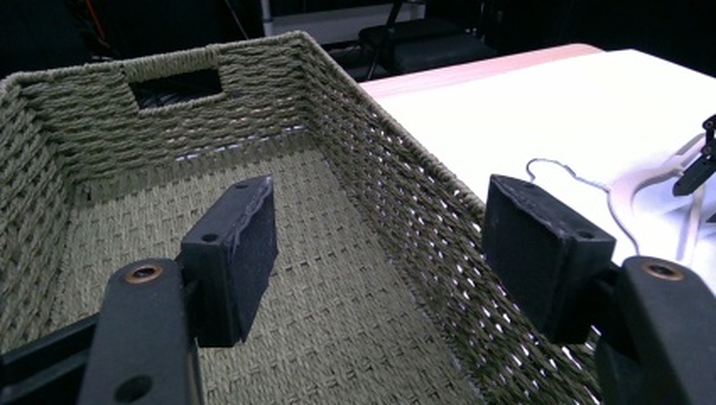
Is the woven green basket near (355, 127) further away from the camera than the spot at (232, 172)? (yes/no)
No
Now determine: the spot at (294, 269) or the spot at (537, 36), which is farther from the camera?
The spot at (537, 36)
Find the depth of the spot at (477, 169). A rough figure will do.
397 mm
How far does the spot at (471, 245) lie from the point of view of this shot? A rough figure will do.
196 mm
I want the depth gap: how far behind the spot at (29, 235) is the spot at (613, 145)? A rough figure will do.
176 mm
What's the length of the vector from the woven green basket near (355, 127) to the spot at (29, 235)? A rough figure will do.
249 mm
